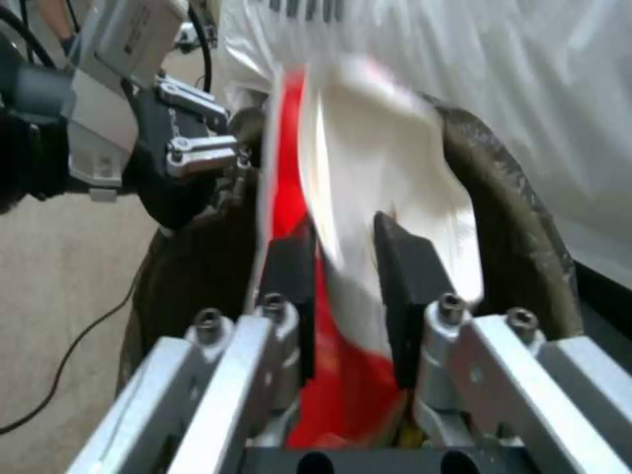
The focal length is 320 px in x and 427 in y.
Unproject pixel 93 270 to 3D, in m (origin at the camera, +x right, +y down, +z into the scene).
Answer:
(-0.612, 0.077, 0.866)

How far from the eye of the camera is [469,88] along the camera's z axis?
40.8cm

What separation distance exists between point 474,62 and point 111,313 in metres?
0.854

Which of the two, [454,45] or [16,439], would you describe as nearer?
[454,45]

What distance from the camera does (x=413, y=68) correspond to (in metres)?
0.473

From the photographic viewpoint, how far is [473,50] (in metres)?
0.392

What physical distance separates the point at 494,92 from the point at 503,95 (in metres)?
0.012

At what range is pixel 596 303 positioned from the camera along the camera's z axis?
38.2cm

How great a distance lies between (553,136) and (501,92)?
6.7 centimetres

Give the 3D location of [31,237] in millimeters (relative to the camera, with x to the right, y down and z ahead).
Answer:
(-875, 13, 970)

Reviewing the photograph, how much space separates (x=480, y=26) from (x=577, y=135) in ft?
0.459

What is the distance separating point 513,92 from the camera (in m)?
0.364

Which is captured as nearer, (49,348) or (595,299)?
(595,299)

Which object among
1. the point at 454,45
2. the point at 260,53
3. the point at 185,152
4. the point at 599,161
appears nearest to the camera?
the point at 185,152

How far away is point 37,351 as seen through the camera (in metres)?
0.723

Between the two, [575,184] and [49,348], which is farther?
[49,348]

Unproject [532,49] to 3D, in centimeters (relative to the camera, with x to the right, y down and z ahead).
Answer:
(22.5, -14.4, 33.7)

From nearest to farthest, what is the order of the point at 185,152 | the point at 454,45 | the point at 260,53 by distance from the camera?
1. the point at 185,152
2. the point at 454,45
3. the point at 260,53

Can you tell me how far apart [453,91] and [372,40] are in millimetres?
165

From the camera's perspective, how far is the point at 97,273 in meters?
0.858

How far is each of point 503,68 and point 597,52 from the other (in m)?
0.086

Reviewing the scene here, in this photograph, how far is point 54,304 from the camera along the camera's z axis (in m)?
0.803

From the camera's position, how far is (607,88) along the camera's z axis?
0.961 feet
